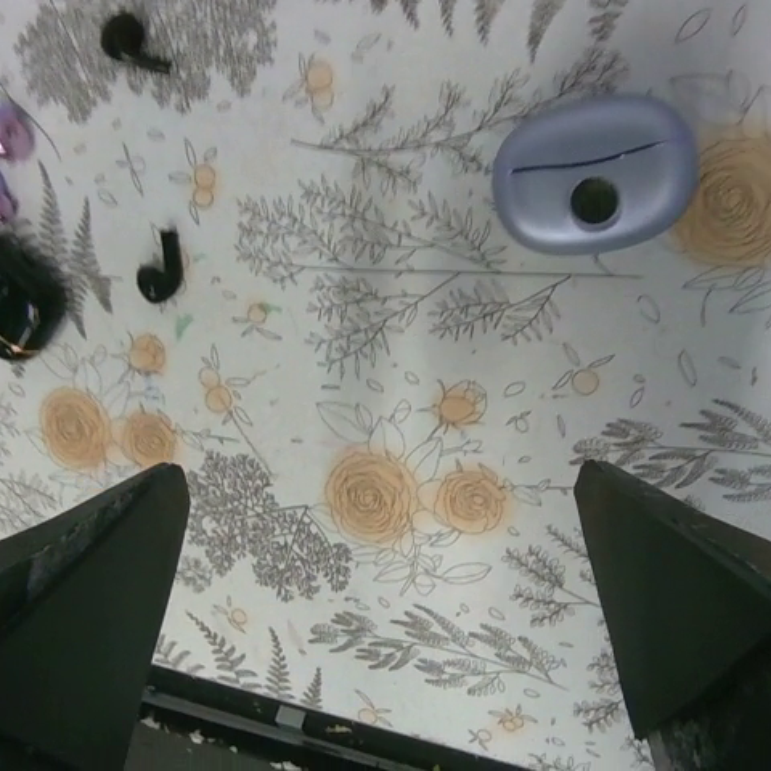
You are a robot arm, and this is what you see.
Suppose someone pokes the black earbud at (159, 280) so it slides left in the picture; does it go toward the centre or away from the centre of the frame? away from the centre
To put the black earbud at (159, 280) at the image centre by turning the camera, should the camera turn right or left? left
